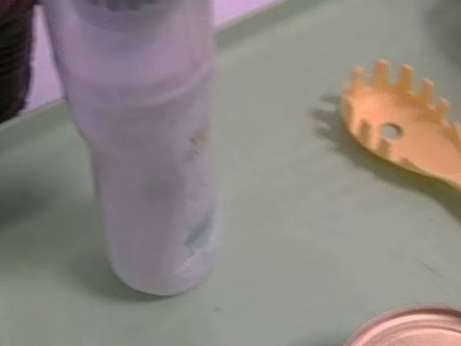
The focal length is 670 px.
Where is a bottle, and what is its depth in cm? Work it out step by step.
Position in the image: (138, 89)
Edge pixels: (66, 98), (215, 61)
Size in pixels = sqrt((215 - 66)**2 + (98 - 61)**2) = 154 px
Actual size ~ 3.8 cm
Distance = focal length * actual size / size in pixels = 670 * 3.8 / 154 = 16.5 cm
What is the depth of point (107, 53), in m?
0.149
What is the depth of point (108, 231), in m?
0.224
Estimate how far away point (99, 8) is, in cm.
14.1
